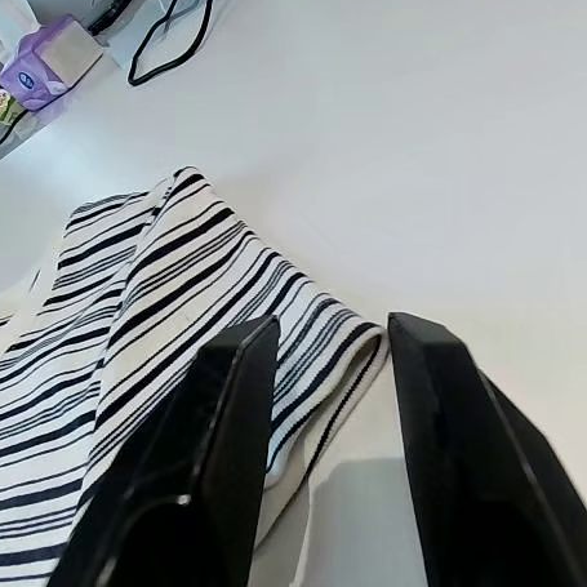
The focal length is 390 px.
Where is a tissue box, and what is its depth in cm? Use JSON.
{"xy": [54, 54], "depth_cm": 52.4}
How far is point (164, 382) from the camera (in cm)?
13.5
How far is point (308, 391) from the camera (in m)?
0.105
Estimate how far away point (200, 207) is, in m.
0.174
